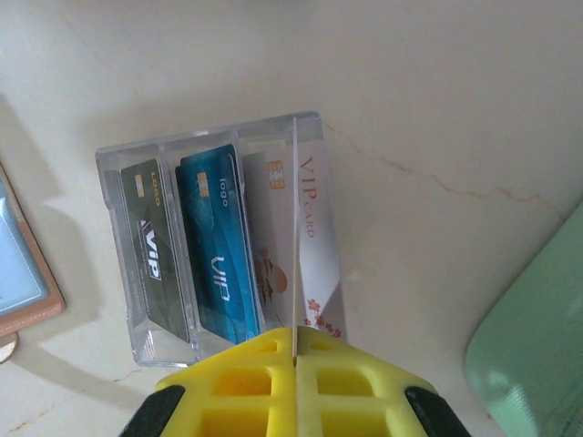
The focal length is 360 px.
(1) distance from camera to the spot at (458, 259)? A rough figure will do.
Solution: 0.20 meters
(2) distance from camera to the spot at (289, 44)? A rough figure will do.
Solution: 0.19 meters
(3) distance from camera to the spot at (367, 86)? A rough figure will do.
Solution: 0.19 meters
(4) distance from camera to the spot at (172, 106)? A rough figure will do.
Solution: 0.20 meters
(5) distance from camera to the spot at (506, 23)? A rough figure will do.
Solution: 0.18 meters
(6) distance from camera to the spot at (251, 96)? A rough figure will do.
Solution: 0.19 meters
